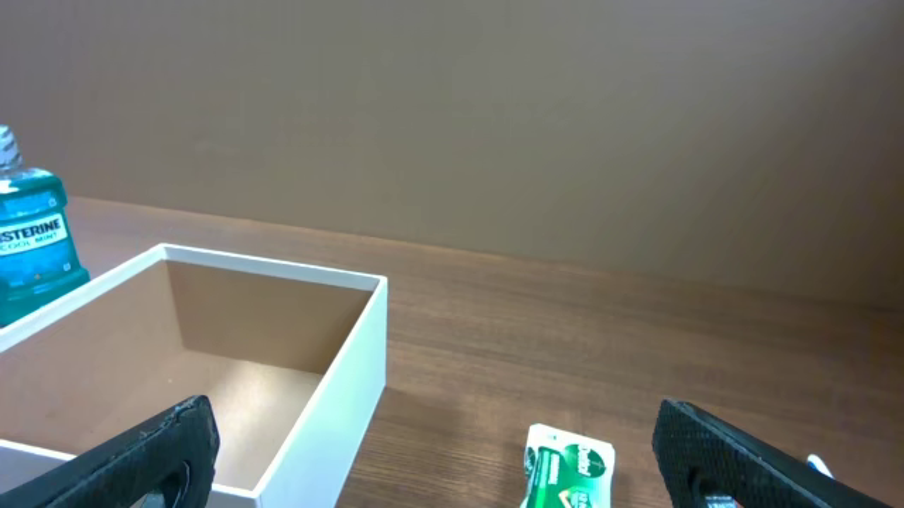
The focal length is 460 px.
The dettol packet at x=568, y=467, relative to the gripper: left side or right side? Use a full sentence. To grasp the dettol packet at x=568, y=467, the jaws have to slide right.
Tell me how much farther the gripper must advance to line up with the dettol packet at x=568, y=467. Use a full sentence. Looking down the gripper's axis, the fingertips are behind the dettol packet at x=568, y=467 by 12.8 cm.
